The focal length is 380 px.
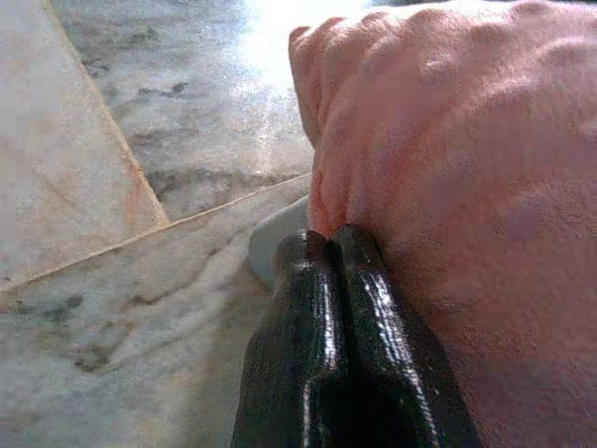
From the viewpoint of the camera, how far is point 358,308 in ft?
0.220

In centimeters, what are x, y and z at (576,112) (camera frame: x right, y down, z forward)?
(5.3, -2.2, 7.1)

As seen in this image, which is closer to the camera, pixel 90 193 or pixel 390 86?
pixel 390 86

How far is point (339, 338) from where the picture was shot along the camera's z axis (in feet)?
0.201

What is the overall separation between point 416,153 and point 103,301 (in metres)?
0.335

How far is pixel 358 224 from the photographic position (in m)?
0.101

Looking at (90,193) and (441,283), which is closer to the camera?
(441,283)

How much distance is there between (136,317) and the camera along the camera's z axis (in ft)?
1.132

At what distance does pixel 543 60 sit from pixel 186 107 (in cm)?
44.5

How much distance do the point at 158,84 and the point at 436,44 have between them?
43.9cm

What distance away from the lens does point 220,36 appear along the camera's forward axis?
1.801ft

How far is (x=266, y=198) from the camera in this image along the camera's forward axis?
1.537ft

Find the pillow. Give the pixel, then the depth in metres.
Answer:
[467,186], 0.078 metres

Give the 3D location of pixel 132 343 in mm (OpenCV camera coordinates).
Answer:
(-149, 105, 335)

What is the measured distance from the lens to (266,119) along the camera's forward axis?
523 millimetres

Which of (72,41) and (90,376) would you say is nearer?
(90,376)

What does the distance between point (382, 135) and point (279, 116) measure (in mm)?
465

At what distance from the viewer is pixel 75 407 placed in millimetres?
297
